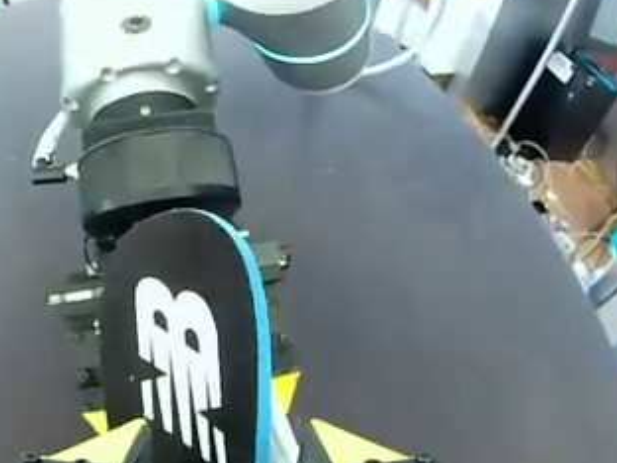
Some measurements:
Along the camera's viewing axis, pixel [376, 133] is 45.2 cm out.
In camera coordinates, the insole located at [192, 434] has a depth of 10.5 cm.
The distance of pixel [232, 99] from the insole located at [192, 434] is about 39.3 cm.
